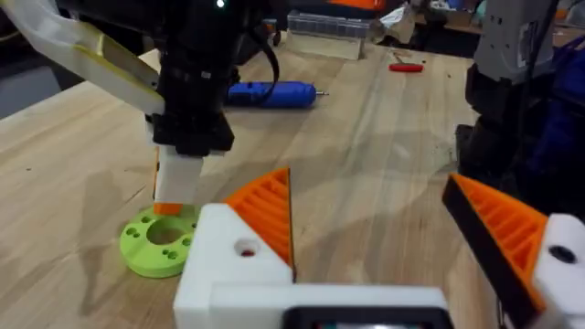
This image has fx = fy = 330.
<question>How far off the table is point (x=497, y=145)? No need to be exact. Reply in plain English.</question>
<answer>Its height is 0.06 m.</answer>
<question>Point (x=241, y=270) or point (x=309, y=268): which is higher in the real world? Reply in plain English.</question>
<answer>Point (x=241, y=270) is higher.</answer>
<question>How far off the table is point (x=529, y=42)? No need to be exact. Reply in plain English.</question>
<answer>Its height is 0.19 m.</answer>
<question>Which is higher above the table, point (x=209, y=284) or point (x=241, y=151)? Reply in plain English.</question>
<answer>Point (x=209, y=284) is higher.</answer>
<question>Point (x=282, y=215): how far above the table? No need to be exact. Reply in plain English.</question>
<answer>It's 0.19 m up.</answer>
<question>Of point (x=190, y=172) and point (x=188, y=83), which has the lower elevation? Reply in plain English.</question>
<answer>Point (x=190, y=172) is lower.</answer>
